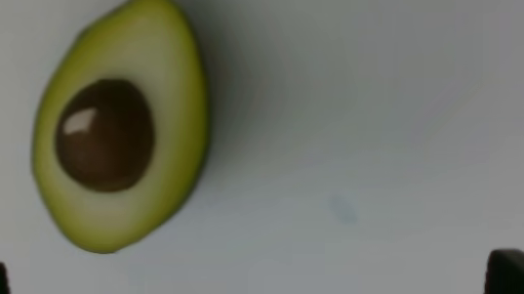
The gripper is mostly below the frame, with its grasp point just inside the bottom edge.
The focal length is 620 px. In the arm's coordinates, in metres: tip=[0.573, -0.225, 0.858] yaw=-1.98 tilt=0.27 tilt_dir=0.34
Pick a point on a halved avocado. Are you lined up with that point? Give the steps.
Halved avocado: pixel (120, 137)
Spot straight below the gripper: (285, 143)
Offset right in the image: about -0.051 m
Offset up in the image: about 0.009 m
Image right, in the arm's axes = (cos(yaw), sin(yaw)) = (cos(-1.98), sin(-1.98)) = (-0.398, -0.917)
Image up, in the arm's axes = (-sin(yaw), cos(yaw)) = (0.917, -0.398)
Move = offset right * image right + offset up * image up = -0.051 * (-0.398, -0.917) + 0.009 * (0.917, -0.398) = (0.029, 0.043) m
Goal = tip + move = (0.573, -0.225) + (0.029, 0.043) = (0.602, -0.182) m
Length of the move = sqrt(0.029^2 + 0.043^2) = 0.052 m
Lined up (within 0.02 m)? 0.052 >= 0.02, so no
